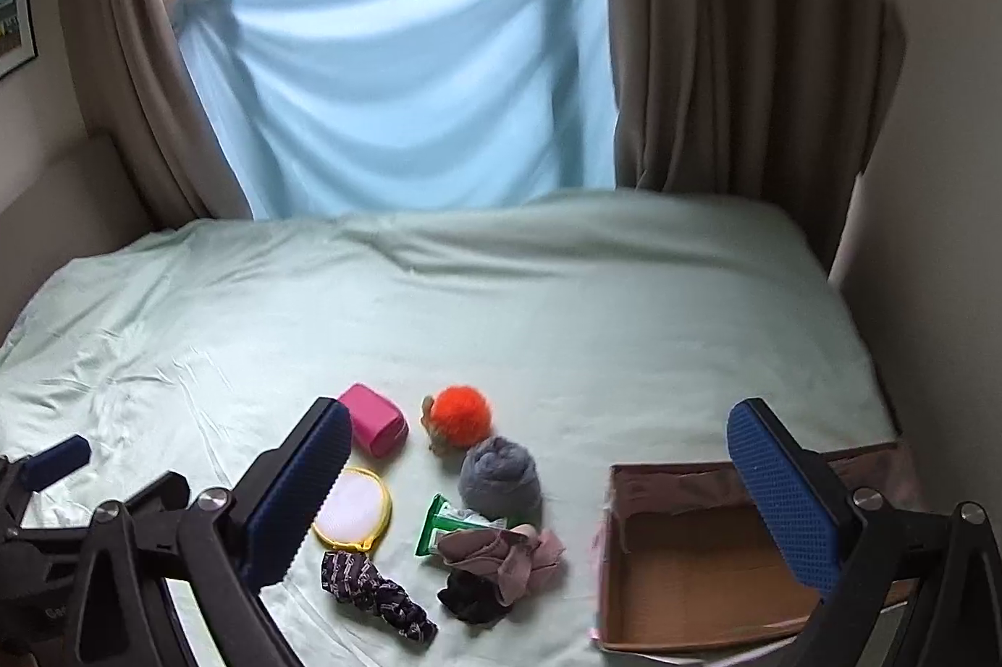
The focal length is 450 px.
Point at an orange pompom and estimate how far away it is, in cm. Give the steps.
Position in the image: (457, 417)
Endpoints: (426, 417), (491, 417)
Span in pixels = 491 - 426 = 65 px
Physical span: about 7.2 cm
Distance from the camera = focal length * physical span / span in pixels = 450 * 7.2 / 65 = 49.8 cm
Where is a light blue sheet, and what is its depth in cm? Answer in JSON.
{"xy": [441, 71], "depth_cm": 92.9}
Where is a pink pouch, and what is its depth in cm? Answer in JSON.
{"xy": [377, 421], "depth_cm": 48.4}
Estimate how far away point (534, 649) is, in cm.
29.9
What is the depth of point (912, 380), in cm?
54.8
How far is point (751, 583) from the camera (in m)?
0.313
